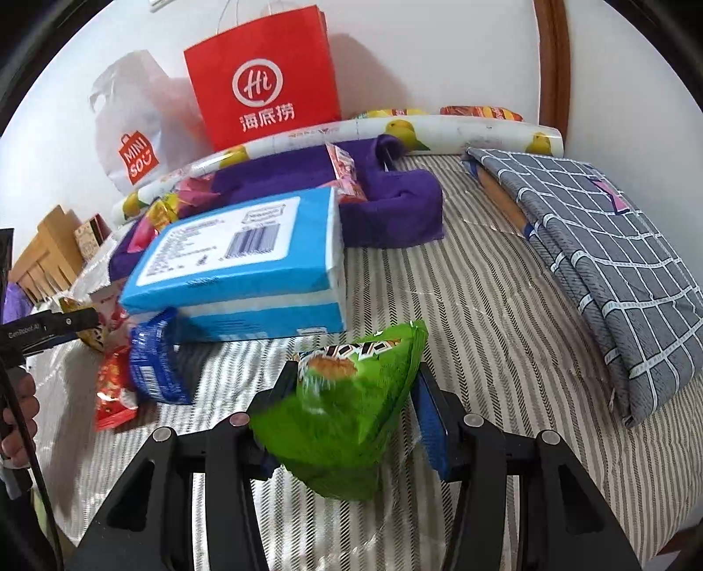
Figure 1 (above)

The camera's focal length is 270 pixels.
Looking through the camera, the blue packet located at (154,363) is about 13.1cm away.
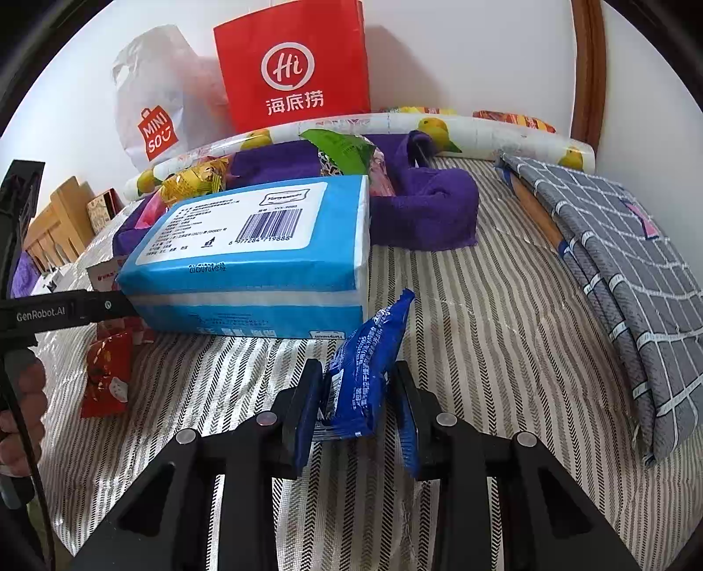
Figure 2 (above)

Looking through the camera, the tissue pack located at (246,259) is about 10.9cm away.
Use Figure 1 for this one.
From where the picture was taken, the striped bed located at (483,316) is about 16.1cm away.
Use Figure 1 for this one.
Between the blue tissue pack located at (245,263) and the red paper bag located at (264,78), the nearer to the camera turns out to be the blue tissue pack.
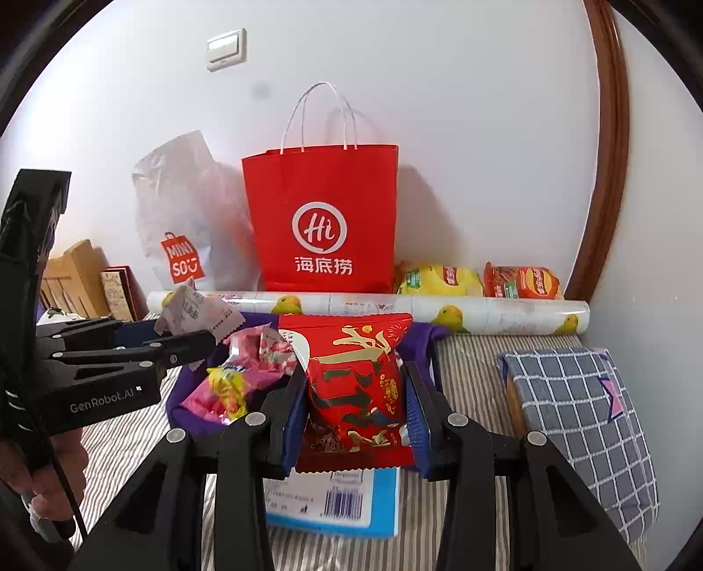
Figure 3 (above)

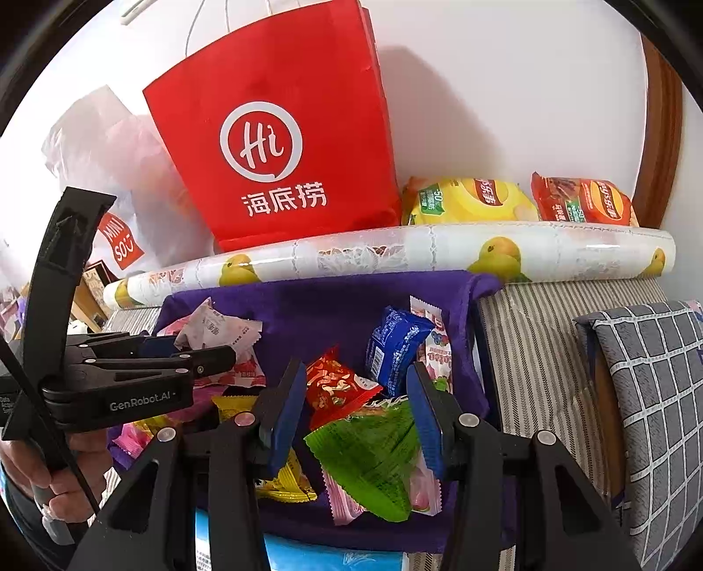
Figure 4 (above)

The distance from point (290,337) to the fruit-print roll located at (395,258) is 11.9cm.
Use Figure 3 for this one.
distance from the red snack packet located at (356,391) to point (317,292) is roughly 33.2cm
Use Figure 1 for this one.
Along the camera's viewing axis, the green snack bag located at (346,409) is 7.8cm out.
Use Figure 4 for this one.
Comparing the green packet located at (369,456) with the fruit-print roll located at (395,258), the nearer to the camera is the green packet.
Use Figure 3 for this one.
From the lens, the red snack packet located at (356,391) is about 9.8cm away.
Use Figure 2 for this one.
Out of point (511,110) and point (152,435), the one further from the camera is point (511,110).
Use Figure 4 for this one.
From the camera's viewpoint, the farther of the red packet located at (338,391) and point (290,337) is point (290,337).
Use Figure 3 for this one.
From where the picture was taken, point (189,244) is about 39.4cm away.
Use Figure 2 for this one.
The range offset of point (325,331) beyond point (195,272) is 2.5cm.
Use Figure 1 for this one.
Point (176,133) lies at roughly 32.8cm from the camera.
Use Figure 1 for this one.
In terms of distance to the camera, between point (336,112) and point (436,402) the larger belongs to point (336,112).
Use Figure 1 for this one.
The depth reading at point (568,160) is 26.4cm.
